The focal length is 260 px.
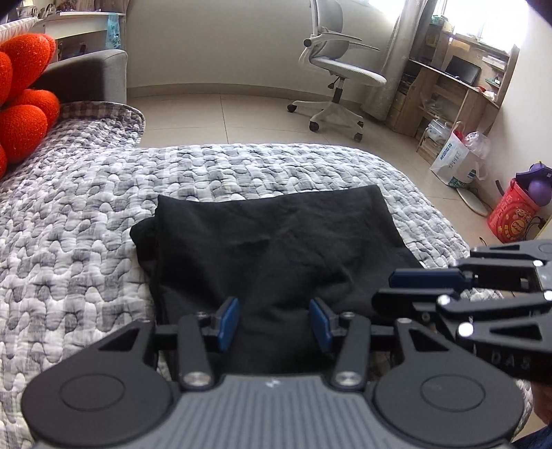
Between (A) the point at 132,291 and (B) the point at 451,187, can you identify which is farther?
(B) the point at 451,187

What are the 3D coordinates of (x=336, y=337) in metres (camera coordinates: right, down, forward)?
(0.027, 0.039, 0.101)

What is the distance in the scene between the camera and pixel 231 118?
1471mm

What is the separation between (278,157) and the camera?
35.1 centimetres

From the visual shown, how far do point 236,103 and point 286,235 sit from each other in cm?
182.1

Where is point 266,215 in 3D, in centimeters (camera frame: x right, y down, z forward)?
(-0.5, -2.3, 21.5)

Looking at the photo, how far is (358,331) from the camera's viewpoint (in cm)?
9.0

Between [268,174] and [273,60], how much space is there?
6.510ft

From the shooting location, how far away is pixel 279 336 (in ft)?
0.52

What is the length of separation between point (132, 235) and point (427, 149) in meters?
2.08

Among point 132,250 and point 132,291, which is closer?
point 132,291

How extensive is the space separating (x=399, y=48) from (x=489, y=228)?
1.59 metres

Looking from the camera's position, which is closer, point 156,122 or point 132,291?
point 132,291

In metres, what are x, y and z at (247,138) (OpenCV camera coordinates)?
(-0.131, -0.562, 1.305)

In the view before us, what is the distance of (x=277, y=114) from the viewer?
5.395ft

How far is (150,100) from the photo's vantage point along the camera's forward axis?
1.59 m

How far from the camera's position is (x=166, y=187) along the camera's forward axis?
0.26 metres

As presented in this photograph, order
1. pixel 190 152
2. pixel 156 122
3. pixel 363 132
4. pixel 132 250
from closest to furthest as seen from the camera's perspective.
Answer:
pixel 132 250, pixel 190 152, pixel 156 122, pixel 363 132

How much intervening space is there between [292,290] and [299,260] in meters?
0.02

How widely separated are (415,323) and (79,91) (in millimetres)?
701

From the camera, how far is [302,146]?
399 mm

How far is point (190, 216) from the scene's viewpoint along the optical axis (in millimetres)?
192

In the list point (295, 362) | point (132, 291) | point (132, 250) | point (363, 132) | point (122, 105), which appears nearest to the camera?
point (295, 362)
